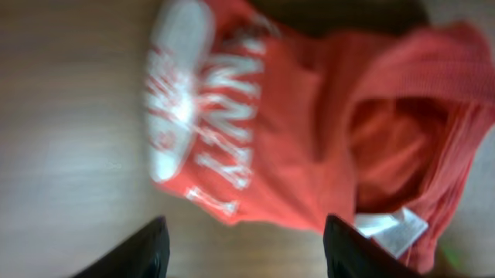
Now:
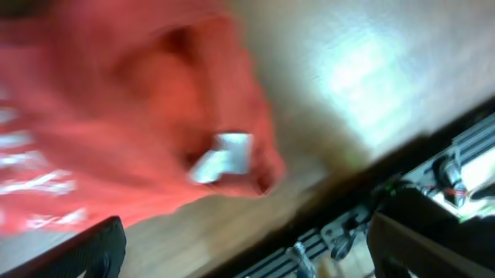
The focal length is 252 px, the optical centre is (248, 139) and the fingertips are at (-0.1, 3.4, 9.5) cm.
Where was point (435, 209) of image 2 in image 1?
out of view
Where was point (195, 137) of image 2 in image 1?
[374, 194]
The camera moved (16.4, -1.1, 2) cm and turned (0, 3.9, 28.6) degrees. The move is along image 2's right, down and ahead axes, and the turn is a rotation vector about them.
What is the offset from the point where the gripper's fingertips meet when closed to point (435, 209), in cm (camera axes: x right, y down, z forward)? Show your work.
Match in image 1: out of view, so can't triangulate
Depth ≈ 26.5 cm
Right of the camera ≈ 19.9 cm
Down from the camera ≈ 7.5 cm
From the fingertips = (right, down, depth) - fingertips = (19.9, 7.5, 26.5) - (-0.1, 3.4, 9.5) = (20.0, 4.1, 17.0) cm
Would closing now pinch that exact spot? no
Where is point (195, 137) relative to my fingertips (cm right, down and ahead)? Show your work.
Match in image 1: (374, 194)
Lens distortion: small
Corrected for the turn = (374, 194) rotated by (0, -3.9, -28.6) degrees = (364, 131)
Parallax in x = 364 - 195 = 169 px
Pixels from centre = 364 - 248 = 116 px
Depth = (focal length * move right - pixels from centre * move ahead) / parallax = (252 * 16.4 - 116 * 2) / 169 = (4132.8 - 232) / 169 = 3900.8 / 169 = 23.1 cm
Right of the camera = (x - centre x) * depth / focal length = (195 - 248) * 23.1 / 252 = -4.9 cm
Down from the camera = (y - centre y) * depth / focal length = (137 - 139) * 23.1 / 252 = -0.2 cm
From the fingertips = (right, down, depth) - fingertips = (-4.9, -0.2, 23.1) - (-0.1, 3.4, 9.5) = (-4.8, -3.6, 13.6) cm
Would closing now pinch that exact spot? no
